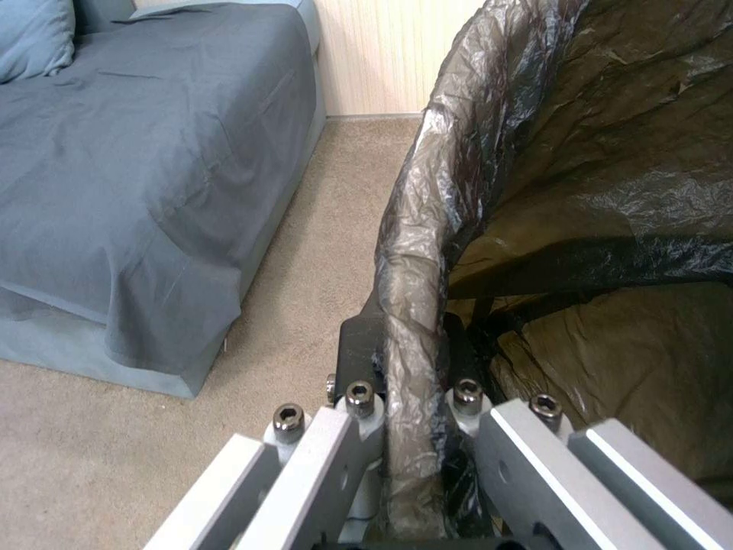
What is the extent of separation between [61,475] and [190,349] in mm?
308

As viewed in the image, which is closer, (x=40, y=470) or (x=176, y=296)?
(x=176, y=296)

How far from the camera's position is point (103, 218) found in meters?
0.488

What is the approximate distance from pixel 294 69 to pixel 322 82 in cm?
24.6

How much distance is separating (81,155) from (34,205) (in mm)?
100

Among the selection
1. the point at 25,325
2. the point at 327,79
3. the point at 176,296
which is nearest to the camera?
the point at 176,296

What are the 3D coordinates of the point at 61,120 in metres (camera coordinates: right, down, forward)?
(-0.558, -0.217, 0.679)

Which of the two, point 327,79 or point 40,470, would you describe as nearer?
point 40,470

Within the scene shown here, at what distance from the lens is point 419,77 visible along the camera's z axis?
1027 millimetres

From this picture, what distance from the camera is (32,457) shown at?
2.141ft

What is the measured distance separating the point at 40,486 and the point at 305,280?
52.4cm

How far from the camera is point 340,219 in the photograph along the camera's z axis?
35.28 inches

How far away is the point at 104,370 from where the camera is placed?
68.3cm

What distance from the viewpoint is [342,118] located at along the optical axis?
1.149m

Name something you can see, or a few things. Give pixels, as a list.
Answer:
- dark bag liner (489, 176)

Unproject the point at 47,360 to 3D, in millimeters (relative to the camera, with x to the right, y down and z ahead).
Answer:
(-617, 120, 718)

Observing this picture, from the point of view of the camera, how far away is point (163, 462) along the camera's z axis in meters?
0.623

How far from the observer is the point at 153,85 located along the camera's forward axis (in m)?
0.716
